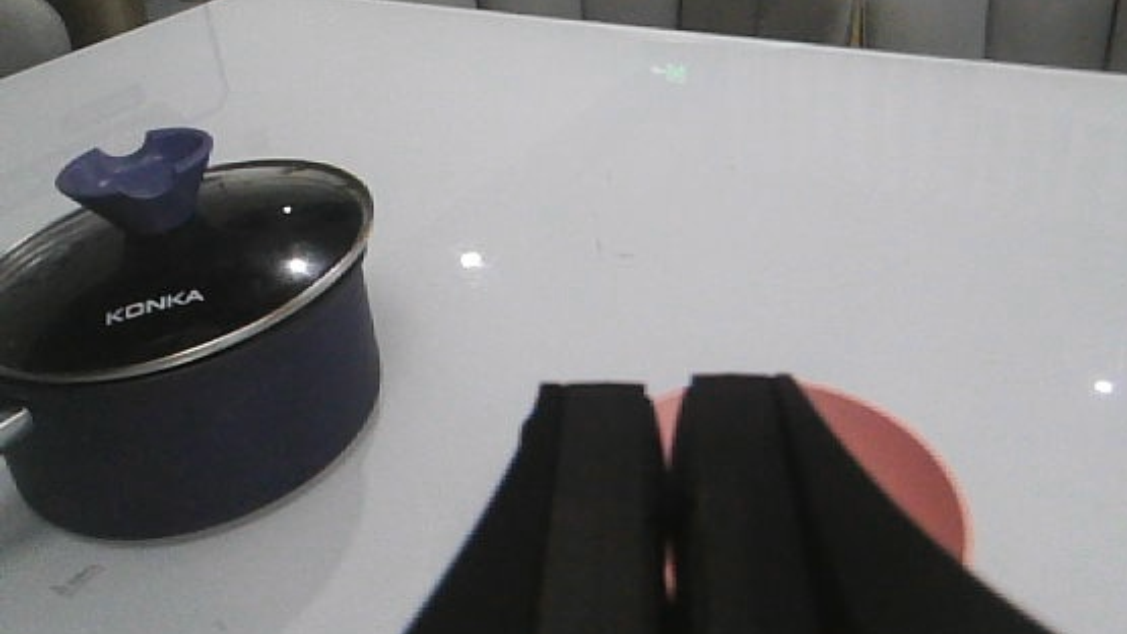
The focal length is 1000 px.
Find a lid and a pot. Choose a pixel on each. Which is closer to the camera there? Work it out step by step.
Lid: at (200, 261), depth ≈ 42.4 cm
Pot: at (191, 352), depth ≈ 38.3 cm
Compare the depths: 38.3 < 42.4
Closer: pot
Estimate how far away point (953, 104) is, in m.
0.785
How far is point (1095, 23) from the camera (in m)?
1.081
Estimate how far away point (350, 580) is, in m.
0.393
